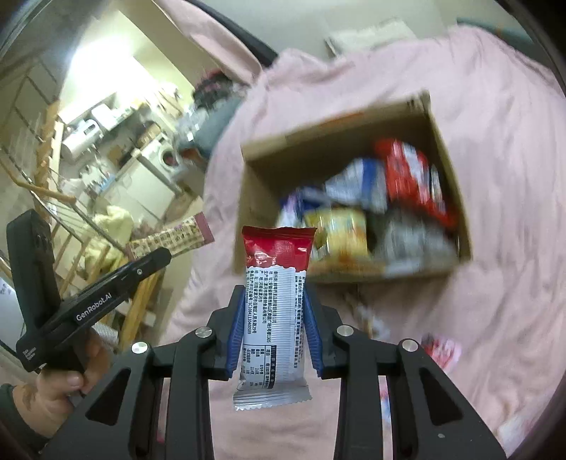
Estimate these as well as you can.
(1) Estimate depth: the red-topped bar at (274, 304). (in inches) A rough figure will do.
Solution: 4
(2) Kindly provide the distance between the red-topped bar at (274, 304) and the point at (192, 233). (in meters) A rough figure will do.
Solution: 0.15
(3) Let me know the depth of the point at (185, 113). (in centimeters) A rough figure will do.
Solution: 100
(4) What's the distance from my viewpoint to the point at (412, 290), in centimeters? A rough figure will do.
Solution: 21
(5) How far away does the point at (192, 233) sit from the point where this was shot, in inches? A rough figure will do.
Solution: 9
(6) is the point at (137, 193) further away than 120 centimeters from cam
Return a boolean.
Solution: true
